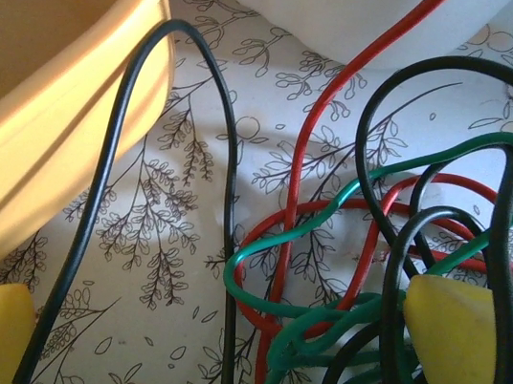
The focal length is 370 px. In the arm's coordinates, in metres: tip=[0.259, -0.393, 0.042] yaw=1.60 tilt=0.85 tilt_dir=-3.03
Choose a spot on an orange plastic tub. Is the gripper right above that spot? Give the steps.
Orange plastic tub: pixel (22, 25)
Where the gripper would land: (224, 303)
Offset right in the image ≈ -0.084 m
Offset up in the image ≈ 0.112 m
Image right, in the arm's axes = (cos(yaw), sin(yaw)) = (cos(1.60), sin(1.60)) = (-0.029, 1.000)
Image up, in the arm's axes = (-sin(yaw), cos(yaw)) = (-1.000, -0.029)
Move = offset right × image right + offset up × image up = -0.084 × (-0.029, 1.000) + 0.112 × (-1.000, -0.029) = (-0.110, -0.087) m
Target = tip + move = (0.259, -0.393) + (-0.110, -0.087) = (0.149, -0.480) m
Length of the move = √((-0.110)² + (-0.087)²) = 0.140 m
Lined up (within 0.02 m)? 0.140 ≥ 0.02, so no
